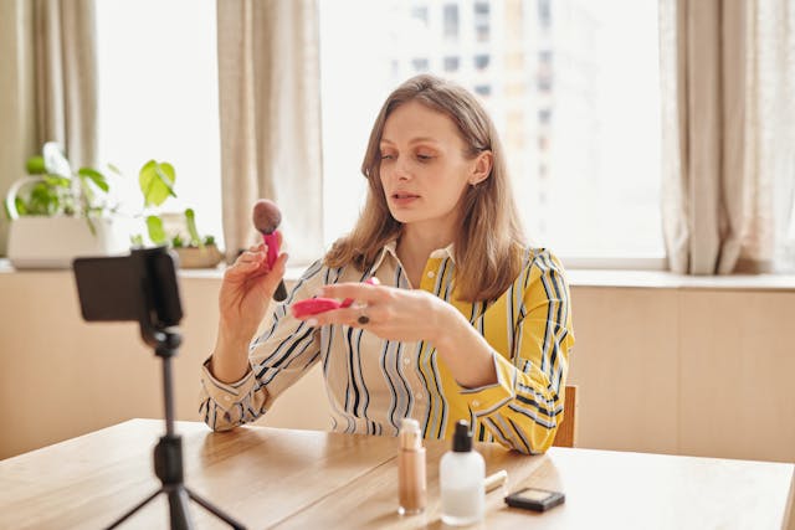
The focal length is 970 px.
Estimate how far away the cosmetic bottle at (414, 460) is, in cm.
122.3
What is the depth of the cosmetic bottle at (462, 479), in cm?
117.1
